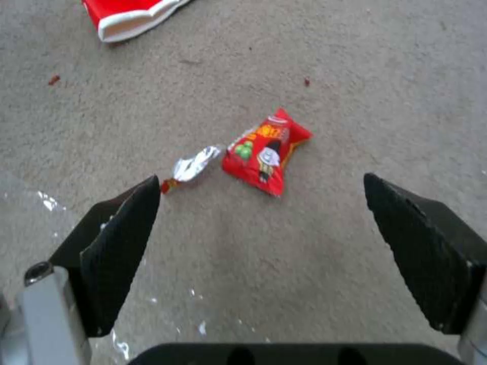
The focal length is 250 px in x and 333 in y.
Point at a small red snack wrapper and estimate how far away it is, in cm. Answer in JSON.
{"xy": [255, 158], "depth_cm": 18.4}
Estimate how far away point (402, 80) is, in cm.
23.6
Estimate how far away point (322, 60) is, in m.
0.24
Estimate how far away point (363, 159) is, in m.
0.20
